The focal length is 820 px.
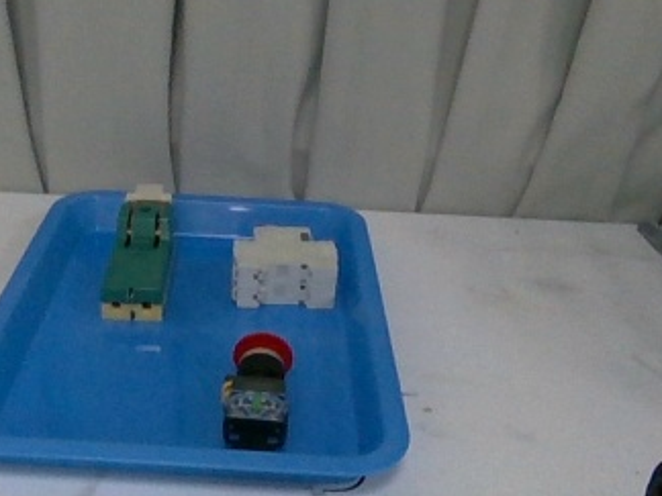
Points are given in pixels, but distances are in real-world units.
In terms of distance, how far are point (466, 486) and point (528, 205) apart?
35.7 centimetres

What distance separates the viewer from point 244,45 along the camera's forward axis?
661 mm

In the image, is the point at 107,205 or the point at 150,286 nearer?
the point at 150,286

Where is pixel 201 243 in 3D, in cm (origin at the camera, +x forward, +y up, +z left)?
(68.6, 0.3, 11.0)

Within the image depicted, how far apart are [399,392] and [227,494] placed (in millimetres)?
119

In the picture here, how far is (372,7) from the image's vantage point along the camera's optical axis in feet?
2.143

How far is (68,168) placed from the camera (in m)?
0.713

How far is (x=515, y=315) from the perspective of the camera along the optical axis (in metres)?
0.640

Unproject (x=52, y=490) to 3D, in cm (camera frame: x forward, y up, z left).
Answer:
(43.1, -13.5, 15.4)

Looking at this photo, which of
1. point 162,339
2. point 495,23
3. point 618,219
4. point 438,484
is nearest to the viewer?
point 438,484

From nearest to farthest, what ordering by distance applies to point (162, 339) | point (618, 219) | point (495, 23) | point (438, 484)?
point (438, 484), point (162, 339), point (495, 23), point (618, 219)

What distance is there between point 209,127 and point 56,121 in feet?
0.437

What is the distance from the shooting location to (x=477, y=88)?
0.699 metres

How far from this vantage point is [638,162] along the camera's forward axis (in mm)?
752

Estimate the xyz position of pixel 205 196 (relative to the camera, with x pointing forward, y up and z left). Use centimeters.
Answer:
(69.8, 4.4, 10.9)

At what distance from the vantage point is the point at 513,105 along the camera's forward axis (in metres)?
0.717

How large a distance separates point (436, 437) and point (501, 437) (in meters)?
0.041

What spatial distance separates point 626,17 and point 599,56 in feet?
0.110

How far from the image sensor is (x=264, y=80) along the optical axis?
2.218 ft

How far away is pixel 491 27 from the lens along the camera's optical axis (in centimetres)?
66.9

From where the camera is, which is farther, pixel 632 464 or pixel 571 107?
pixel 571 107

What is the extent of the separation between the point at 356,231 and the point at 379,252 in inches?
2.29
